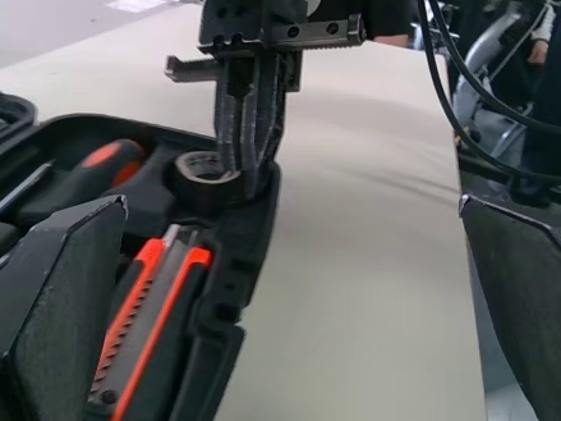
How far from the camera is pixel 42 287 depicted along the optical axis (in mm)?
64

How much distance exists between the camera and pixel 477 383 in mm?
209

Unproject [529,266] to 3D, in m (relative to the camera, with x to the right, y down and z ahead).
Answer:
(0.038, 0.009, 0.080)

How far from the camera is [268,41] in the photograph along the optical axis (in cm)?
23.1

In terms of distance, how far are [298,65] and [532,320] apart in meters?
0.204

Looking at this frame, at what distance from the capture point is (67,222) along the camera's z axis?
0.079m

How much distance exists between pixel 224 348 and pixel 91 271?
0.310 ft

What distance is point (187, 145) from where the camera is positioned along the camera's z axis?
28.8 cm

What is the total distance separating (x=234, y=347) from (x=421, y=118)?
35.3 centimetres

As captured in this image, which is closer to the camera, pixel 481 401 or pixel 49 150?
pixel 481 401

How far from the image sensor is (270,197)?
0.246m

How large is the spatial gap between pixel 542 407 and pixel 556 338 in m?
0.012

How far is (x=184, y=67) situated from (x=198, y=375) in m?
0.173

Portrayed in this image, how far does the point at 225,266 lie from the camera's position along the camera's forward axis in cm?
20.3

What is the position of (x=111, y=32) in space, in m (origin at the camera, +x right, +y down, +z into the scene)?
(-0.195, -0.206, 0.568)

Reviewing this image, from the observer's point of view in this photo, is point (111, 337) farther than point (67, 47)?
No

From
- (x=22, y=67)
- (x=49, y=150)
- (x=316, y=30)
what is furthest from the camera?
(x=22, y=67)

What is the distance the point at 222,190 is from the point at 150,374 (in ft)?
0.350

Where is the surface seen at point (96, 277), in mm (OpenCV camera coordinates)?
(-31, 11, 84)

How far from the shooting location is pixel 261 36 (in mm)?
224

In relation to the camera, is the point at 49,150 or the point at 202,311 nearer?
the point at 202,311

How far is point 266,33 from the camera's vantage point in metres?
0.227

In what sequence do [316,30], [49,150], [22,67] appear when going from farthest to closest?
[22,67], [49,150], [316,30]
